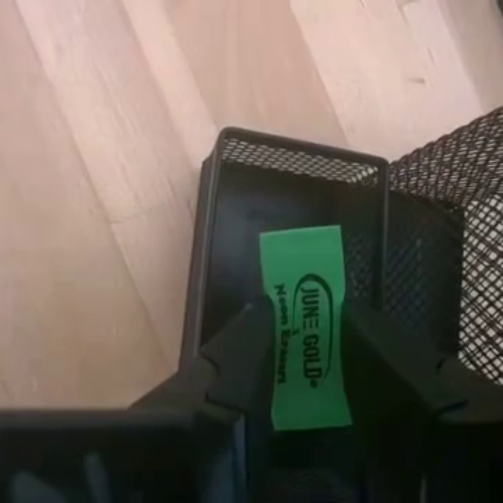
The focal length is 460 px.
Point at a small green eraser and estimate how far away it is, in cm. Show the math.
Pixel: (301, 252)
Endpoints: (300, 229), (313, 427)
Size in pixels = √((313 - 300)² + (427 - 229)²) = 198 px
True size ≈ 4.4 cm
Depth = focal length · true size / size in pixels = 460 · 4.4 / 198 = 10.2 cm
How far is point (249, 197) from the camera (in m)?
0.159
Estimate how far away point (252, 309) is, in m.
0.094
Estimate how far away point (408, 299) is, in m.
0.164
